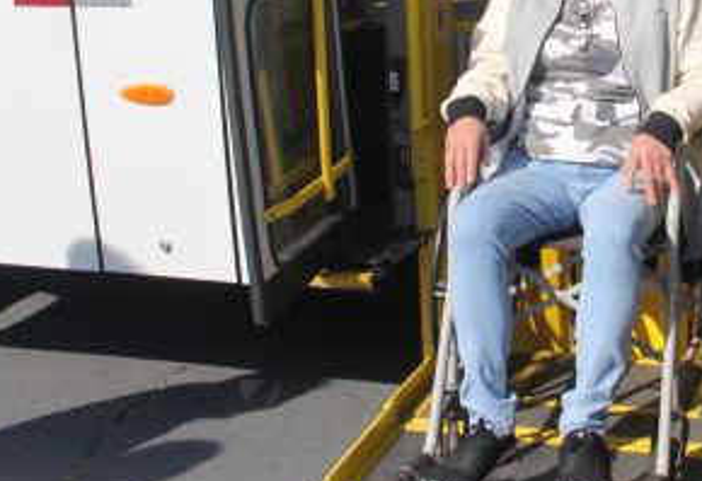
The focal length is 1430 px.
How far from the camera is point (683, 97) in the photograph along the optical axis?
3240mm

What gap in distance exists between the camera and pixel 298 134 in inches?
149

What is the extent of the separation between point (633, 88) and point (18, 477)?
1.92 metres

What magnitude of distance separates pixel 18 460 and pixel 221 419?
55 cm

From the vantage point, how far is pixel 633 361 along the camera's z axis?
3861 millimetres

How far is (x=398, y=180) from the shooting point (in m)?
4.07

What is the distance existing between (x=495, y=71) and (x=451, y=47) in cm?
48

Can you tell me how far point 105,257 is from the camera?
3.80m

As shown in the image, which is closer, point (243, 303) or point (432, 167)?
point (432, 167)

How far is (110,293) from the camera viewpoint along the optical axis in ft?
17.3

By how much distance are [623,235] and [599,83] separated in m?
0.49

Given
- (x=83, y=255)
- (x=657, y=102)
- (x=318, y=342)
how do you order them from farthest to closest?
(x=318, y=342) → (x=83, y=255) → (x=657, y=102)

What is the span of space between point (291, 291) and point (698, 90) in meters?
1.15

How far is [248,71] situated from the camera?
3478 mm

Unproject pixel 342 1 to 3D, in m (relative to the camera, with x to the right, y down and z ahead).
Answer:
(-0.03, -0.67, 4.02)

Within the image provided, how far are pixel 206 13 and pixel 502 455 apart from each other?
4.12 feet

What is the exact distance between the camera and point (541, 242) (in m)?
3.36

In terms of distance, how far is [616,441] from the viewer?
3.46m

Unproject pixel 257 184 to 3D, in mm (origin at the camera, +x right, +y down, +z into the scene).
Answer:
(-225, -137, 3531)

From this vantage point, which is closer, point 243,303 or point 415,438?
point 415,438

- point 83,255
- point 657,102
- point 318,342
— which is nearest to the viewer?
point 657,102

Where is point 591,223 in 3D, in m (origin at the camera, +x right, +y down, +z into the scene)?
(0.54, -0.04, 3.19)
